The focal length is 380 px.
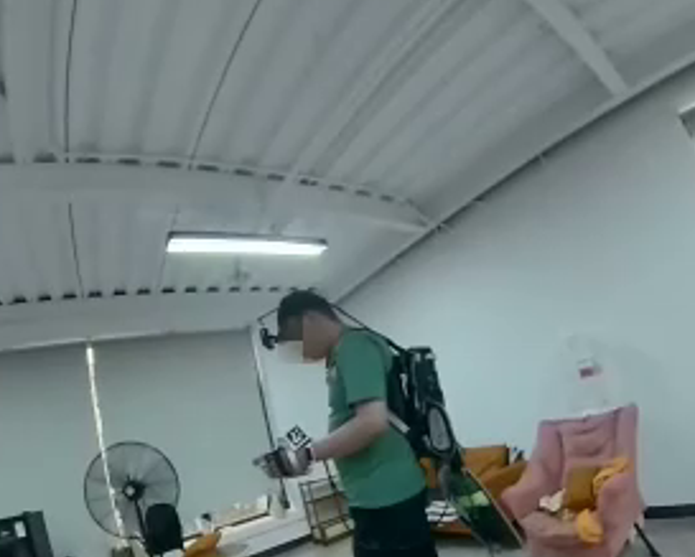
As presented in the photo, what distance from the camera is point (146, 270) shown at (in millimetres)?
3720

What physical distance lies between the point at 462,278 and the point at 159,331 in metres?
3.21

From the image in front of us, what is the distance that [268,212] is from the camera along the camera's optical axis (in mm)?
2955

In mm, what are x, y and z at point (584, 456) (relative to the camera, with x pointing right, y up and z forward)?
(1384, -983, 1785)

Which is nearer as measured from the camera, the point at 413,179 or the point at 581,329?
the point at 581,329

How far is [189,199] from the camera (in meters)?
2.56

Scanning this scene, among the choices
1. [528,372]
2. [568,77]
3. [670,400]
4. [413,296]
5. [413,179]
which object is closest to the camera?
[670,400]

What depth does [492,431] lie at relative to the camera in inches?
117.72

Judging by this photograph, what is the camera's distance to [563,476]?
1.81m

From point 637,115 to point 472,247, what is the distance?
1.71 meters

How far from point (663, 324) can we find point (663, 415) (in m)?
0.61

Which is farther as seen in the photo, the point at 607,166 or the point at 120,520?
the point at 120,520

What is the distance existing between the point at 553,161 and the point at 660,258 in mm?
1138

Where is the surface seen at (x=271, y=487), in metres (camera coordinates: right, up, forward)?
(-0.972, -2.367, 4.020)

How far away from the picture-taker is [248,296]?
4783 mm

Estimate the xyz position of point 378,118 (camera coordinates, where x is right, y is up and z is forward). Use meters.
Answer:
(0.181, 1.079, 2.615)

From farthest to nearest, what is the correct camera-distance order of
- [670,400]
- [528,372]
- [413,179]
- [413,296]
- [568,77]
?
[413,296]
[413,179]
[528,372]
[568,77]
[670,400]

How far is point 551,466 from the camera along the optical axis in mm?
1864

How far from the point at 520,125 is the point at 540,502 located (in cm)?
270.0

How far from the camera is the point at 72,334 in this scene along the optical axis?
3612mm

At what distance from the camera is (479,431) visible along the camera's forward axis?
310.3 cm

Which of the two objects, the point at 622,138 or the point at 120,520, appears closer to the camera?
the point at 622,138

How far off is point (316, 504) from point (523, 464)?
7.673ft
